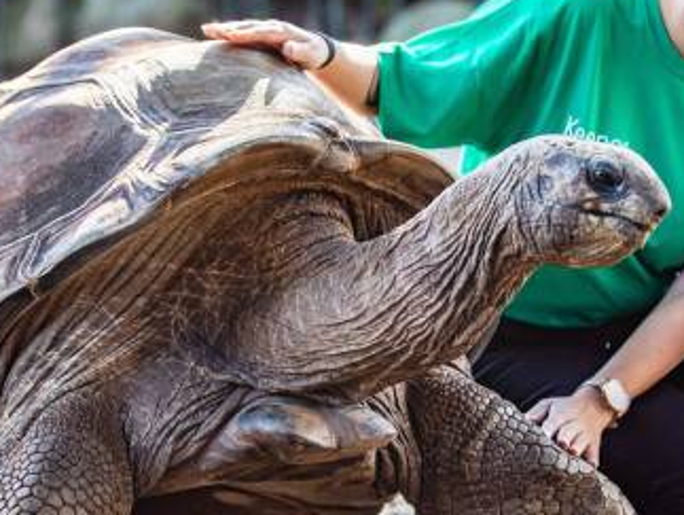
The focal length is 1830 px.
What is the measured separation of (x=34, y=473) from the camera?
247 cm

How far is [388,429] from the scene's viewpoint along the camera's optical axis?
255cm

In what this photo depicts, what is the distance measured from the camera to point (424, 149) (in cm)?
298

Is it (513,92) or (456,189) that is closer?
(456,189)

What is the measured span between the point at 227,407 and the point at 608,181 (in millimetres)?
657

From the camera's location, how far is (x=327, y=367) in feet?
8.27

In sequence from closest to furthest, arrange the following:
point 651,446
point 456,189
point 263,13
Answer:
point 456,189, point 651,446, point 263,13

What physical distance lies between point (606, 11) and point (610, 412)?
65cm

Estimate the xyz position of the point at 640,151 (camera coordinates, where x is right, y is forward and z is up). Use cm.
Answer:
(49, 299, 17)

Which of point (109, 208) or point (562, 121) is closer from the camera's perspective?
point (109, 208)

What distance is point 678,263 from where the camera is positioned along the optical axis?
10.0 feet

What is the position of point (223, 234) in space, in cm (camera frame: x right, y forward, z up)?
(-17, 268, 3)

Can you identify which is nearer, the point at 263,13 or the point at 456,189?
the point at 456,189

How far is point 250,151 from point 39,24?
1369cm

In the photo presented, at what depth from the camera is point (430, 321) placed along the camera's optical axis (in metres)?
2.42

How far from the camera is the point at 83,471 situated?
8.23ft

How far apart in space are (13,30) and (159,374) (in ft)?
45.6

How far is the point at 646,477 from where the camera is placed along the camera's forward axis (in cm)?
300

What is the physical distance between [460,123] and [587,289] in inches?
13.9

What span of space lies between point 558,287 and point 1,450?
1.02 m

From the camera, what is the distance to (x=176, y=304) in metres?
2.66

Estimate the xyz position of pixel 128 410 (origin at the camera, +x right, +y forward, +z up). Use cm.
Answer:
(-31, 263, -22)

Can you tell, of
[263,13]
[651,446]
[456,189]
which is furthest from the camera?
[263,13]
